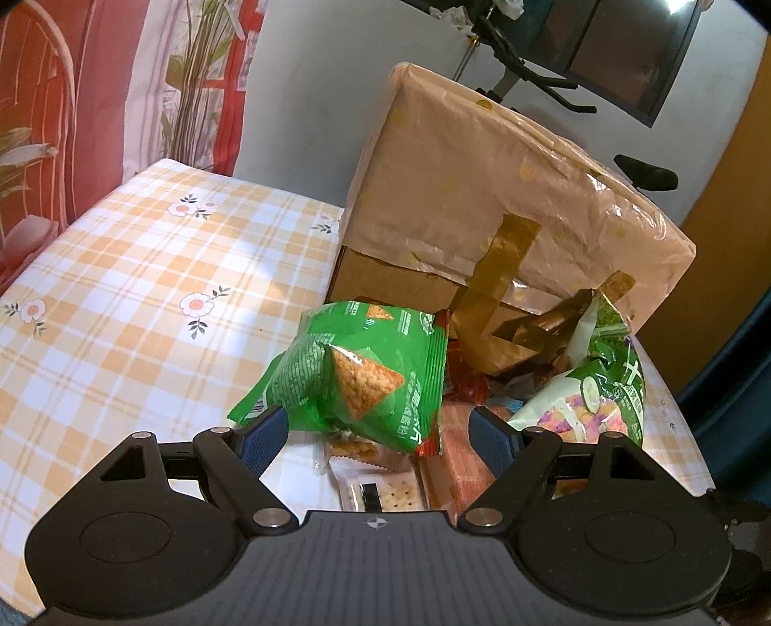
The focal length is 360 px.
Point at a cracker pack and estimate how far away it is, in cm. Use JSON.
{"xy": [362, 368], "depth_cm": 20.4}
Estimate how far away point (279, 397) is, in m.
0.21
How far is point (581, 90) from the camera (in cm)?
107.2
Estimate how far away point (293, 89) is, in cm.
99.0
